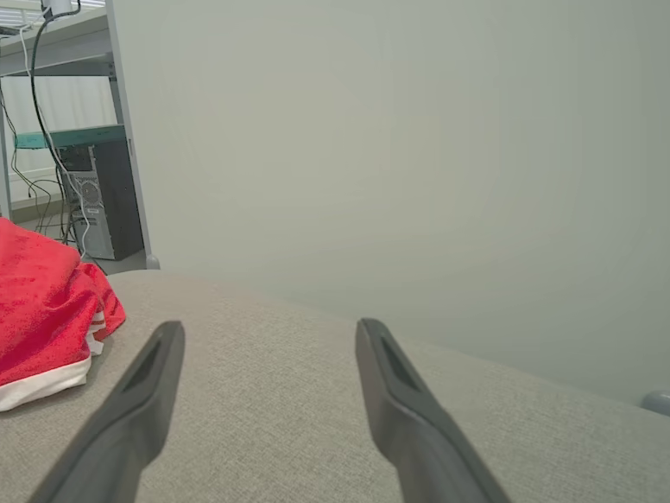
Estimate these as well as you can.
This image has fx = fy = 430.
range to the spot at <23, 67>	104.2 centimeters
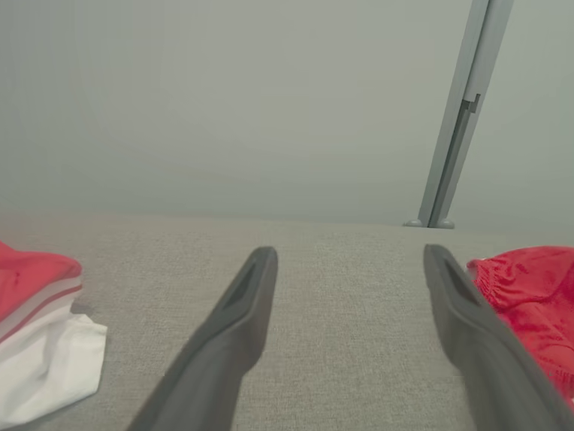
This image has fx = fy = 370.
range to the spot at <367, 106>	62.4 centimeters
